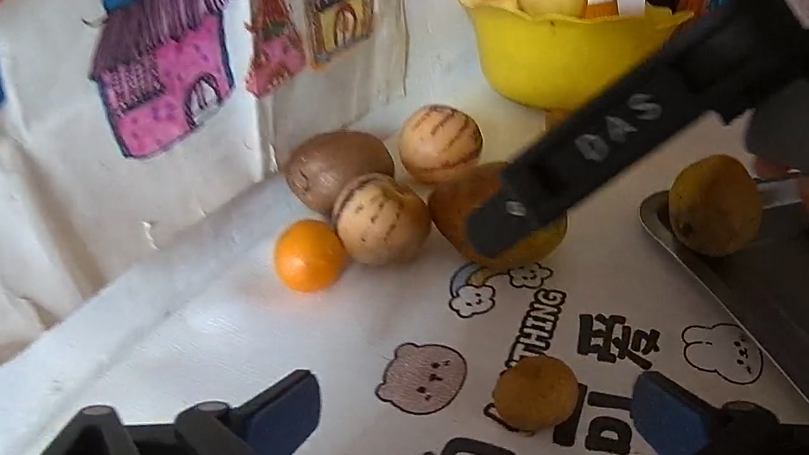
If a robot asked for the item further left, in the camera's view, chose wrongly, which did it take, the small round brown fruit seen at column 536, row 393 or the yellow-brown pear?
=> the yellow-brown pear
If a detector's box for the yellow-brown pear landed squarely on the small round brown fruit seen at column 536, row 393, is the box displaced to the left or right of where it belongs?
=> left
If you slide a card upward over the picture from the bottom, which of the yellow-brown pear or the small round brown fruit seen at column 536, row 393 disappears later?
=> the yellow-brown pear
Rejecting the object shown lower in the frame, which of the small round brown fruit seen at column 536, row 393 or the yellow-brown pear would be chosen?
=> the yellow-brown pear
